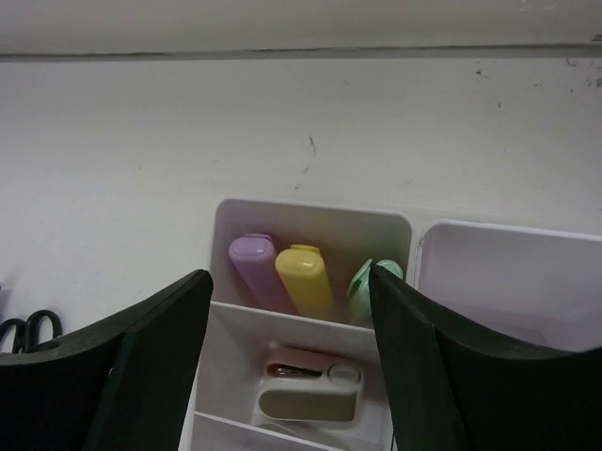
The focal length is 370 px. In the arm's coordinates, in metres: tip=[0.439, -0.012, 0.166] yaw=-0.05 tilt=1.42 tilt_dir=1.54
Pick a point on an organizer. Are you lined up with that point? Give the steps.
Organizer: pixel (533, 293)
Spot straight below the gripper: (324, 342)
Gap right in the image ≈ 0.113 m
Gap up in the image ≈ 0.006 m
Image right, in the arm's axes = (cos(yaw), sin(yaw)) = (cos(-0.05), sin(-0.05)) = (0.999, -0.050)
Image up, in the arm's axes = (-sin(yaw), cos(yaw)) = (0.050, 0.999)
Move = gap right · image right + gap up · image up = 0.113 · (0.999, -0.050) + 0.006 · (0.050, 0.999) = (0.113, 0.000) m
Target = tip + move = (0.439, -0.012) + (0.113, 0.000) = (0.552, -0.012) m
Length of the move = √(0.113² + 0.000²) = 0.113 m
Lined up (within 0.02 m)? 0.113 ≥ 0.02, so no
